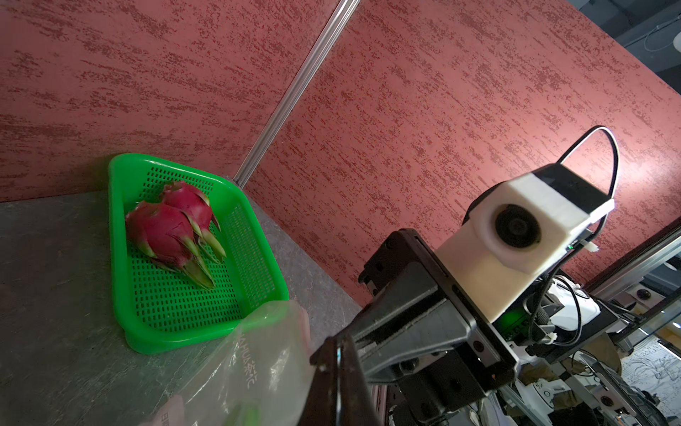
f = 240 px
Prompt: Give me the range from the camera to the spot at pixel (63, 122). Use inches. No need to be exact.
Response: 14 in.

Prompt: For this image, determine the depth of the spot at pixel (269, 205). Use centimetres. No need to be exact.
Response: 89 cm.

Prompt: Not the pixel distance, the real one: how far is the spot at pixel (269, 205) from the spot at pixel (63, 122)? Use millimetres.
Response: 569 mm.

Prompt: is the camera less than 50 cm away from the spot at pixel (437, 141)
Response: No.

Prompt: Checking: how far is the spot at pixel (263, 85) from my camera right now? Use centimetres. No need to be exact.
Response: 65 cm.

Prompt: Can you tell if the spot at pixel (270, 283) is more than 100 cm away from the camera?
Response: No.

